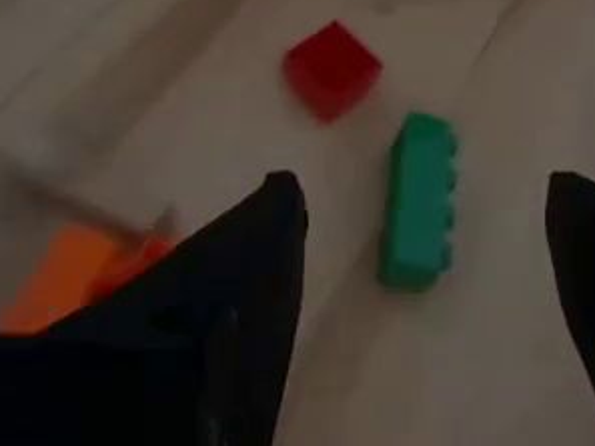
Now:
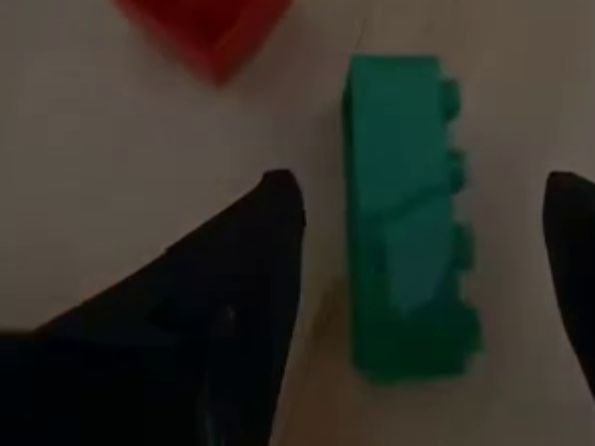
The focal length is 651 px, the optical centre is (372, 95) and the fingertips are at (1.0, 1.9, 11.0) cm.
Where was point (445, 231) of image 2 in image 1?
[441, 209]
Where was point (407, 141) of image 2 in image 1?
[429, 158]
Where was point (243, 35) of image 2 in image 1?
[349, 96]
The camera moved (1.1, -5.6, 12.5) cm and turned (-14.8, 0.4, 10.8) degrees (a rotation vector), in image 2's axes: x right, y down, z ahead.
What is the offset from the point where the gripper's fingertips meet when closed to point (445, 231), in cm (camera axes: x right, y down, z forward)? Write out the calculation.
Same point in image 1: (441, 209)
Lens distortion: small
With the camera's turn undone = (441, 209) rotated by (14.8, -0.4, -10.8) degrees = (440, 26)
Parallax in y = 26 - 231 = -205 px
Pixels from centre = 26 - 95 = -69 px
Depth = (focal length · move down - pixels from centre · move ahead) / parallax = (651 · (-5.6) - (-69) · 12.5) / (-205) = (-3645.6 - (-862.5)) / (-205) = -2783.1 / (-205) = 13.6 cm
Right of the camera = (x - centre x) · depth / focal length = (445 - 372) · 13.6 / 651 = 1.5 cm
Down from the camera = (y - centre y) · depth / focal length = (231 - 95) · 13.6 / 651 = 2.8 cm
From the fingertips = (right, down, depth) - fingertips = (1.5, 2.8, 13.6) - (1.0, 1.9, 11.0) = (0.5, 0.9, 2.6) cm
Between the fingers? no
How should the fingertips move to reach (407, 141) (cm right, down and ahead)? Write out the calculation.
Same point in image 1: (429, 158)
Lens distortion: small
With the camera's turn undone = (429, 158) rotated by (14.8, -0.4, -10.8) degrees = (420, -22)
Parallax in y = -22 - 141 = -163 px
Pixels from centre = -22 - 95 = -117 px
Depth = (focal length · move down - pixels from centre · move ahead) / parallax = (651 · (-5.6) - (-117) · 12.5) / (-163) = (-3645.6 - (-1462.5)) / (-163) = -2183.1 / (-163) = 13.4 cm
Right of the camera = (x - centre x) · depth / focal length = (407 - 372) · 13.4 / 651 = 0.7 cm
Down from the camera = (y - centre y) · depth / focal length = (141 - 95) · 13.4 / 651 = 0.9 cm
From the fingertips = (right, down, depth) - fingertips = (0.7, 0.9, 13.4) - (1.0, 1.9, 11.0) = (-0.3, -1.0, 2.4) cm
Between the fingers? no
